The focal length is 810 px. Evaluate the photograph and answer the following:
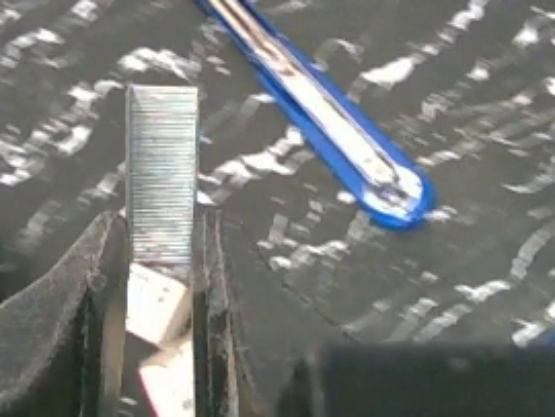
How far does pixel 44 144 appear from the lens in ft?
1.925

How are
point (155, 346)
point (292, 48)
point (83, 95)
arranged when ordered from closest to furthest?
point (155, 346) < point (292, 48) < point (83, 95)

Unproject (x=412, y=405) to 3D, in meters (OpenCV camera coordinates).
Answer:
(0.005, 0.008, 0.034)

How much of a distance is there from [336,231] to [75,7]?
31.7 cm

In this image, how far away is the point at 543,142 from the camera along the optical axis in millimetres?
441

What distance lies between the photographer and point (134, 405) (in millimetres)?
470

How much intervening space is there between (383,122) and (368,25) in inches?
2.89

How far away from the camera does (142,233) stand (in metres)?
0.149

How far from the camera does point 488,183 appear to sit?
1.457 feet

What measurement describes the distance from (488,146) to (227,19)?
19.3 centimetres

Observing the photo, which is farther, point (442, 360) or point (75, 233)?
point (75, 233)

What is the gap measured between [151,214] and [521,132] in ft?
1.118

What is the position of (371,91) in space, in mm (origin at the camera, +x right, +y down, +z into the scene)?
(57, -72, 497)

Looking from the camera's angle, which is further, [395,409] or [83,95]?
[83,95]

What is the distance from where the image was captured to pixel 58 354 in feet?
0.260

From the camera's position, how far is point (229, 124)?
528 mm

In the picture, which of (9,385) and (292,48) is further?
(292,48)

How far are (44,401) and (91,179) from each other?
0.505m

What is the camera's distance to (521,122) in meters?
0.451

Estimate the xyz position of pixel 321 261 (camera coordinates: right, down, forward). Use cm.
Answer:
(2.4, 2.9, 46.2)

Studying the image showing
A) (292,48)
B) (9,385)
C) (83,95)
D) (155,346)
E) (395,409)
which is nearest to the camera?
(395,409)

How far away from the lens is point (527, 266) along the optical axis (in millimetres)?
419

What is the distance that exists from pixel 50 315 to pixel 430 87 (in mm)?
416
